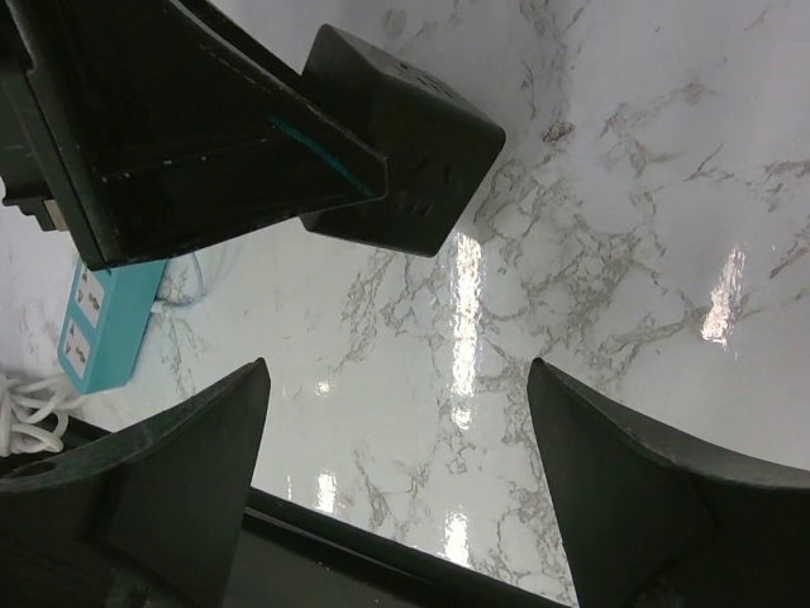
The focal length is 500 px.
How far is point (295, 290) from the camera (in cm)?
29.3
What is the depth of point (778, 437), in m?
0.192
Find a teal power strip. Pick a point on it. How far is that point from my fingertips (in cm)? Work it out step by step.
Where the fingertips would meet: at (396, 374), depth ≈ 14.9 cm
Teal power strip: at (110, 303), depth ≈ 32.5 cm
Forward = object depth - fingertip depth = 32.5 - 14.9 = 17.6 cm
Right of the fingertips ≈ -19.1 cm
Down from the fingertips ≈ -2.2 cm
Distance = √(forward² + right² + down²) = √(17.6² + (-19.1)² + (-2.2)²) = 26.1 cm
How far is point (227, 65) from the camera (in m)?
0.122
